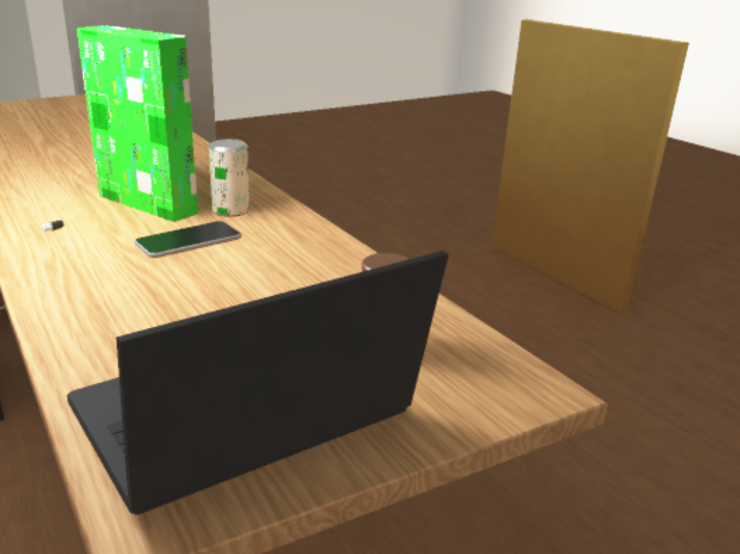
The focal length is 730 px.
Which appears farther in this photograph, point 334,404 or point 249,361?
point 334,404

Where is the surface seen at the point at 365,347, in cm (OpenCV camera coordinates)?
(-0.4, 6.4, 66.3)

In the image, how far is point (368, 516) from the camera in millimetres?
1900

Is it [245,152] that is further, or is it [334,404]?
[245,152]

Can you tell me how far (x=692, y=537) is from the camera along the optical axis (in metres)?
1.908

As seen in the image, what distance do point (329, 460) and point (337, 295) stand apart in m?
0.180

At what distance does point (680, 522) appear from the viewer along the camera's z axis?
195.6 cm

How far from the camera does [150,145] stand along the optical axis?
1.201 meters

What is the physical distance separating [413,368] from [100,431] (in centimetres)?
31.4

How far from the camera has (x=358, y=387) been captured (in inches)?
27.18

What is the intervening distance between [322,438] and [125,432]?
214mm

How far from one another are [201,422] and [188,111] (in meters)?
0.741

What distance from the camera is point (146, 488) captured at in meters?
0.591

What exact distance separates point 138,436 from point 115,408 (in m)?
0.185

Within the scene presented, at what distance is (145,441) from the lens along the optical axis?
0.560 m

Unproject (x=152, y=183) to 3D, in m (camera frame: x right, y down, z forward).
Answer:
(-0.372, -0.162, 1.232)

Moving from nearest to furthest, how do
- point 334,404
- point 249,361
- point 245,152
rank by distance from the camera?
1. point 249,361
2. point 334,404
3. point 245,152

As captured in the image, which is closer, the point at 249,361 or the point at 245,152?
the point at 249,361

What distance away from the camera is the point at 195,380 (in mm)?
558

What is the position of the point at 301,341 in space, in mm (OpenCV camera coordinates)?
(-57, 54, 606)

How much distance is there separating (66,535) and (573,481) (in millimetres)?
1375

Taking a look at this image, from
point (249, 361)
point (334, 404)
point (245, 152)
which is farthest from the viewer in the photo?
point (245, 152)

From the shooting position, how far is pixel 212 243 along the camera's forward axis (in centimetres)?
114.6
